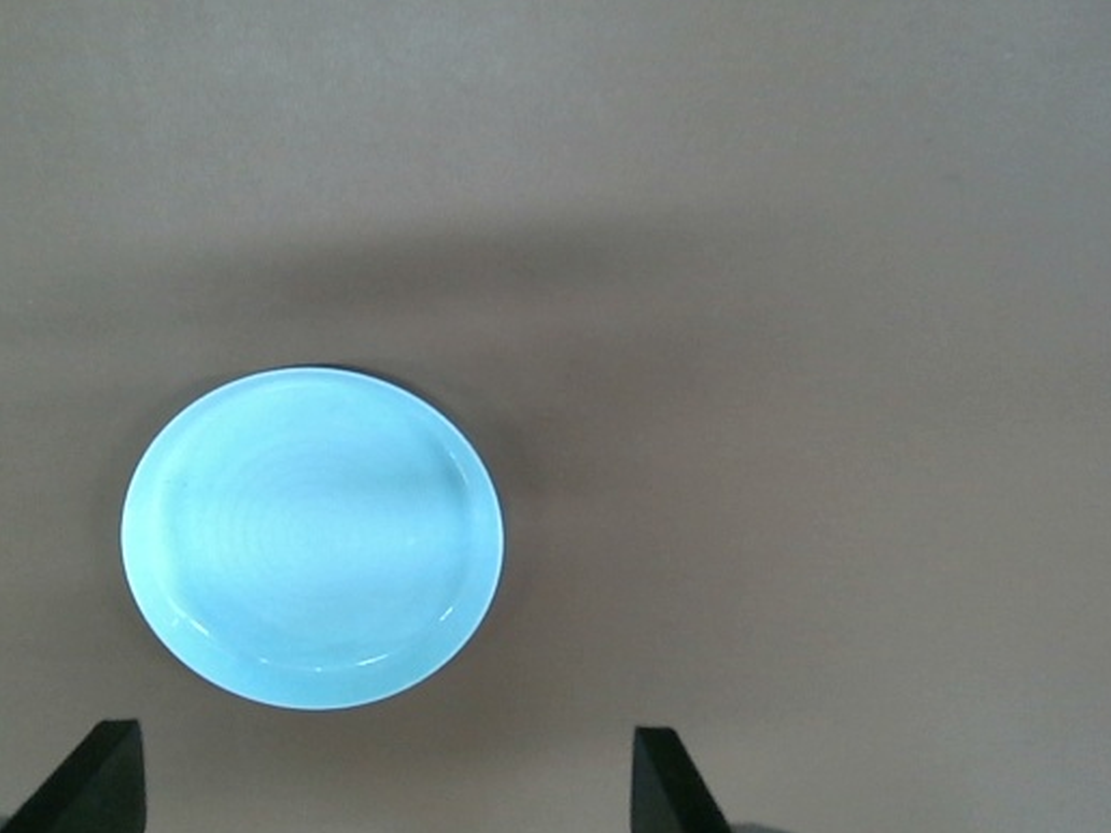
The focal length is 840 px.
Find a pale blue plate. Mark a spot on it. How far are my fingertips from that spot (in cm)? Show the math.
Where the fingertips would meet: at (396, 747), depth ~ 16.4 cm
Pale blue plate: at (313, 521), depth ~ 42.0 cm
Forward = object depth - fingertip depth = 42.0 - 16.4 = 25.6 cm
Right of the fingertips ~ -5.9 cm
Down from the fingertips ~ -2.1 cm
Distance = sqrt(forward**2 + right**2 + down**2) = sqrt(25.6**2 + (-5.9)**2 + (-2.1)**2) = 26.4 cm
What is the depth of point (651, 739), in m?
0.140
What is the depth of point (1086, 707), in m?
0.496
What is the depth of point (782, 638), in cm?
46.4
